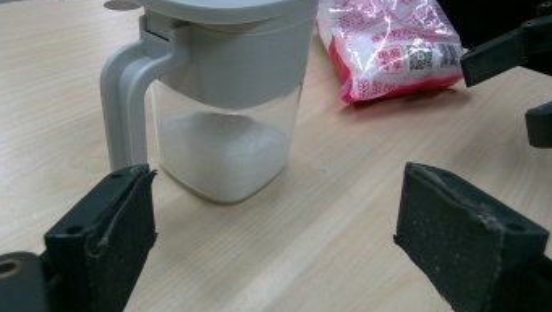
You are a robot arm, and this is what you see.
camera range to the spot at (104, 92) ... 14.5 cm
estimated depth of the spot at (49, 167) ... 21.0 cm
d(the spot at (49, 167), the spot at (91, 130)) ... 4.4 cm
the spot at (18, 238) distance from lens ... 16.9 cm
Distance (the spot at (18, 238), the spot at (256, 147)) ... 13.2 cm
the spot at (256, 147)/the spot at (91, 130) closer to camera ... the spot at (256, 147)
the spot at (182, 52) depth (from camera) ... 14.4 cm
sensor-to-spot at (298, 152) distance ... 25.6 cm
